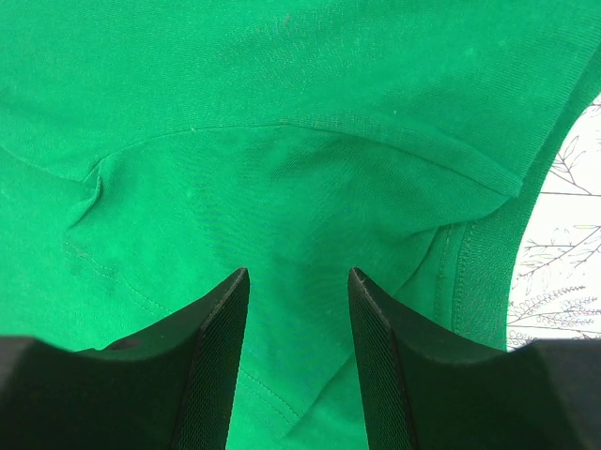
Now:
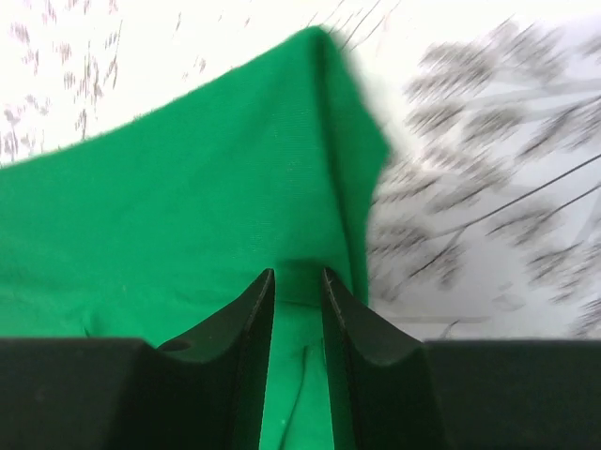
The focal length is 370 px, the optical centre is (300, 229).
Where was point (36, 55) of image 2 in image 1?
out of view
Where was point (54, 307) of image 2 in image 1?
[40, 144]
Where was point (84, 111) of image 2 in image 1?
out of view
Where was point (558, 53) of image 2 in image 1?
out of view
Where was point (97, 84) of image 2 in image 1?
out of view
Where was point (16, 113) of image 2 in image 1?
out of view
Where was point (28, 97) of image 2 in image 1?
out of view
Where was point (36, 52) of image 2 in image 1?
out of view
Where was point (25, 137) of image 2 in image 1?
out of view
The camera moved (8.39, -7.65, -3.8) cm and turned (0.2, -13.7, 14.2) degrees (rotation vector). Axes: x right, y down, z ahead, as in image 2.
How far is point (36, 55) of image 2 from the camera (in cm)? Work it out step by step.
Same point in image 1: out of view, so can't triangulate
Depth ≈ 20.5 cm
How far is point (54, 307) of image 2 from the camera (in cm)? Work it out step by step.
Same point in image 1: (40, 144)
Lens distortion: small
With the camera's turn undone = (40, 144) rotated by (-0.2, 13.7, -14.2) degrees = (144, 204)
Shift in y = 204 − 307 = -103 px
Pixels from centre = 204 − 229 = -25 px
Depth = (focal length × move down − pixels from centre × move ahead) ÷ shift = (370 × (-7.65) − (-25) × (-3.8)) ÷ (-103) = (-2830.5 − 95) ÷ (-103) = -2925.5 ÷ (-103) = 28.4 cm
